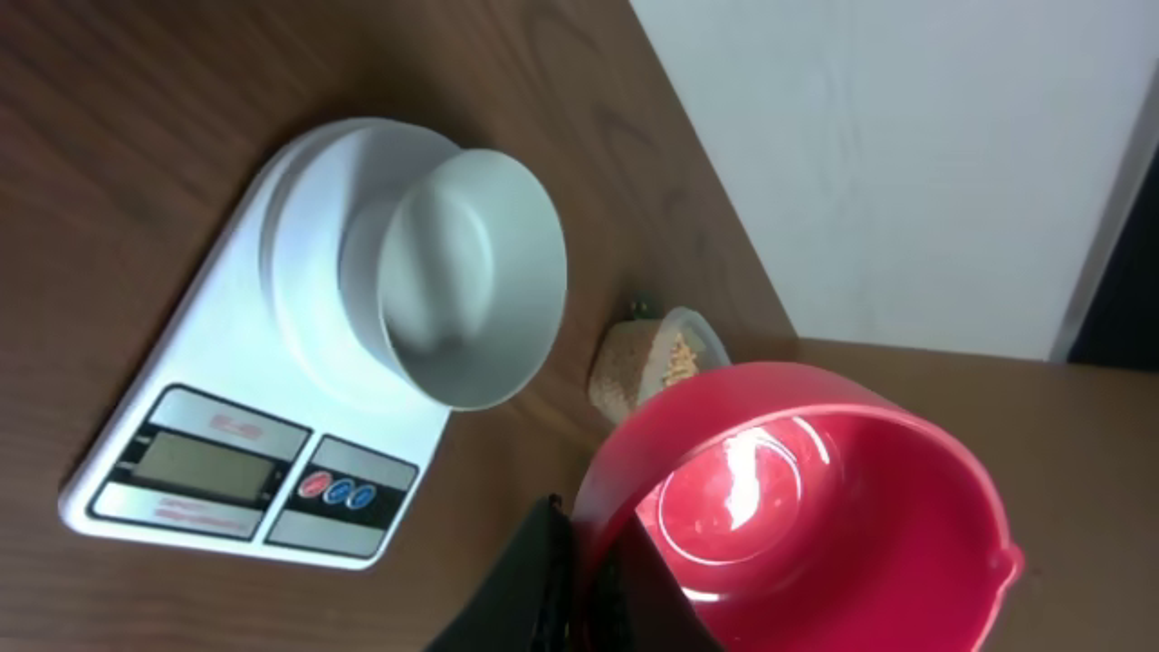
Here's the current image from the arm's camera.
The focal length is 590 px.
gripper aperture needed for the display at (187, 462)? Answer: 1.9 cm
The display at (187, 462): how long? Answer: 4.9 cm
